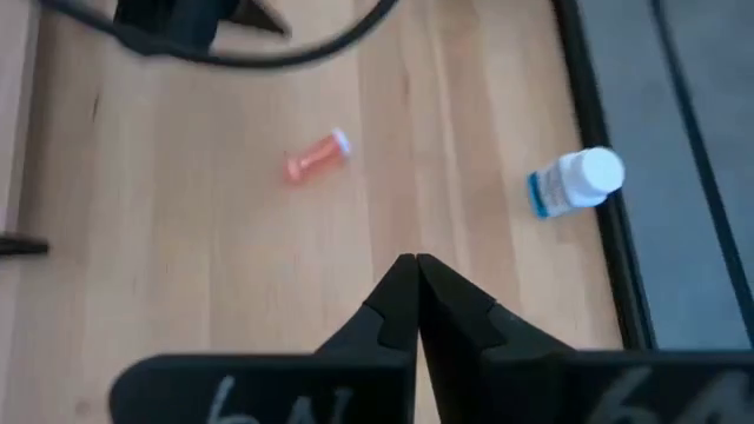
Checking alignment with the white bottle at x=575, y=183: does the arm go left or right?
right
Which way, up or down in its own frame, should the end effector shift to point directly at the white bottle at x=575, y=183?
down
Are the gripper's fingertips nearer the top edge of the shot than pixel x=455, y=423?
yes
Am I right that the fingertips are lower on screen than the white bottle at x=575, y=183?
yes
